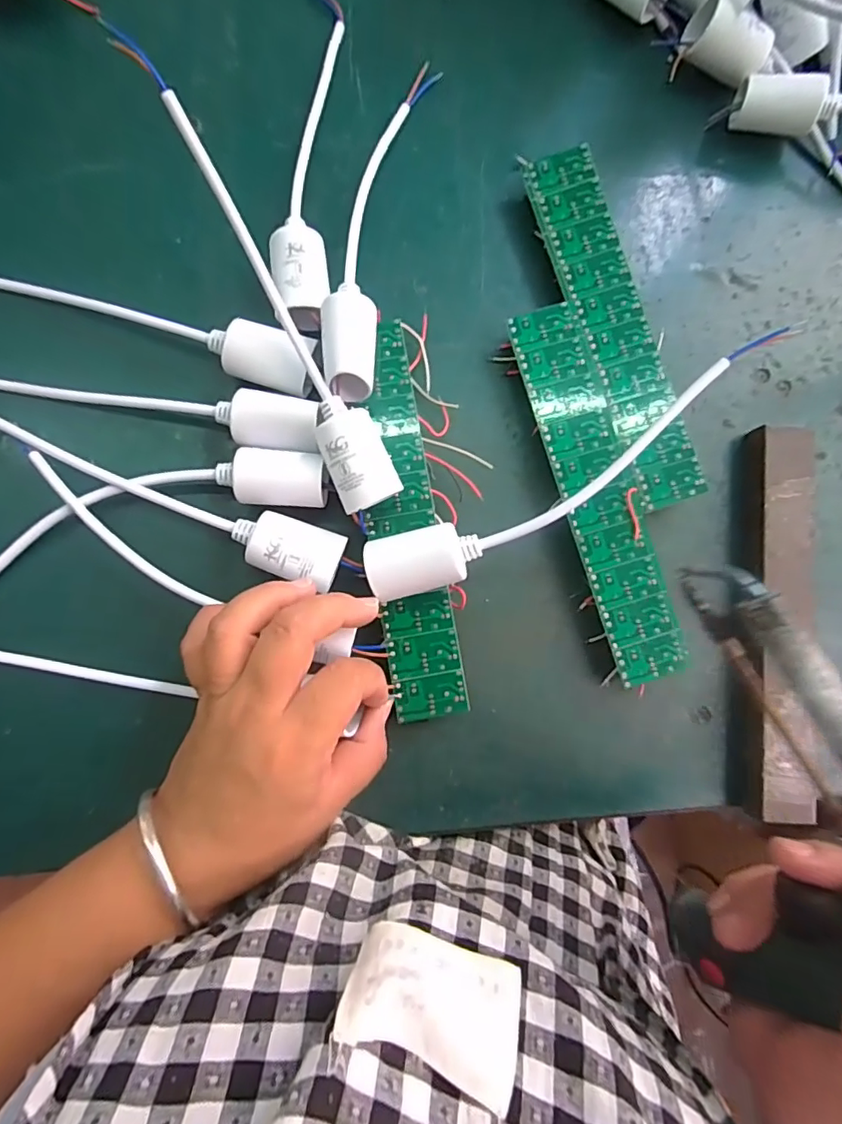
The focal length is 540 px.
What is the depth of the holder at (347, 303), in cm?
28.1
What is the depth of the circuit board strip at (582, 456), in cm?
29.3
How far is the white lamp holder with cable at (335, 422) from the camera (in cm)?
24.1
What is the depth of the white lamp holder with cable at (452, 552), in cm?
26.2
